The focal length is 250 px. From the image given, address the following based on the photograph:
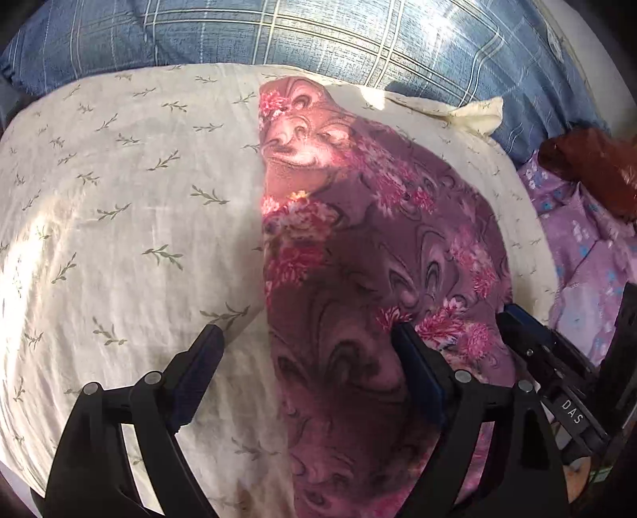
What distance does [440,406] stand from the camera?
6.2 centimetres

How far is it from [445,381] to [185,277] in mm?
127

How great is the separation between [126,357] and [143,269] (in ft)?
0.16

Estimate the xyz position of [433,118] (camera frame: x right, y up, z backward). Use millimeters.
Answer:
(180, 202, -271)

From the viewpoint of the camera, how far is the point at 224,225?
0.424 feet

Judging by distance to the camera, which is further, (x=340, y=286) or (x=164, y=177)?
(x=164, y=177)

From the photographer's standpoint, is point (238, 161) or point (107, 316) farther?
point (238, 161)

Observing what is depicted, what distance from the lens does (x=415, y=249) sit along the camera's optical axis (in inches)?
4.75

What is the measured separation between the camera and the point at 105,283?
0.343ft

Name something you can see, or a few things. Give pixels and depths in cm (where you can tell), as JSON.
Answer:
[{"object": "blue plaid pillow", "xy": [318, 36]}, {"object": "purple floral garment", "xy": [382, 247], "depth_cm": 10.9}, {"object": "cream leaf-print pillow", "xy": [131, 207], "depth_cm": 12.4}]

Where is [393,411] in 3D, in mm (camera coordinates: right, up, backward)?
(36, -62, -84)

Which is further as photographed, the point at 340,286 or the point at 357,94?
the point at 357,94

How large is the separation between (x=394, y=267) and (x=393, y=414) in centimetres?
6.6

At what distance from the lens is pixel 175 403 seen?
2.43 inches

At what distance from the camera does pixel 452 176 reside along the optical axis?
173 mm

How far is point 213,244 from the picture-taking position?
0.410ft

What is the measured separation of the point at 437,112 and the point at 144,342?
40.3 cm

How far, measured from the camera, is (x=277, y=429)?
10.8cm
